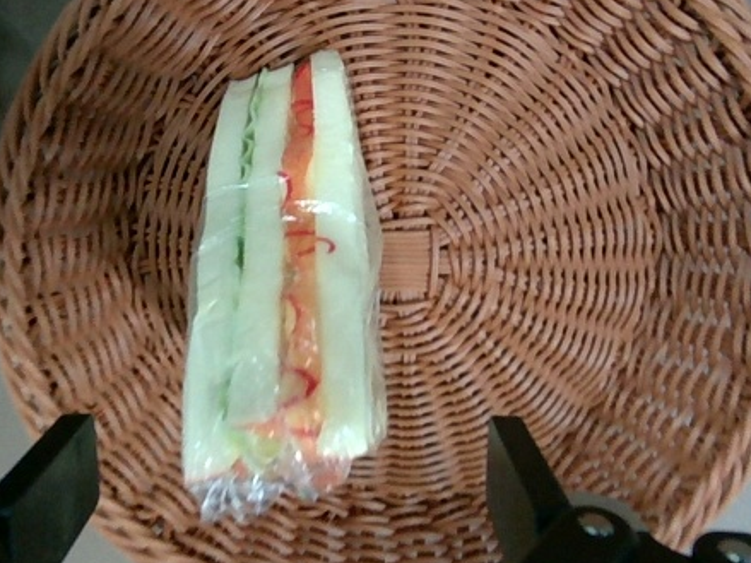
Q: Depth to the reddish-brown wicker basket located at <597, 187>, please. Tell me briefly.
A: I'd say 10.4 inches.
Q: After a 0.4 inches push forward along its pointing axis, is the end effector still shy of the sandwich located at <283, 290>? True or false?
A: True.
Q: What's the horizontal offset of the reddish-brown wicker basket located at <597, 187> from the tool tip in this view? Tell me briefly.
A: 4.5 inches right, roughly.
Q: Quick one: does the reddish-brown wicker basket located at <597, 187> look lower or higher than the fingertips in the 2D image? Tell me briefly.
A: The reddish-brown wicker basket located at <597, 187> is higher in the 2D image.
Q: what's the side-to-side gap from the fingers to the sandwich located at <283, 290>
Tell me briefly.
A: It's 0.2 inches left.
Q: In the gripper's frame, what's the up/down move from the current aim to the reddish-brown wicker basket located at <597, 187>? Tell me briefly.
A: Target offset 1.8 inches up.
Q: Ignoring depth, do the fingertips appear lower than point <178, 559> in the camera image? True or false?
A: False.
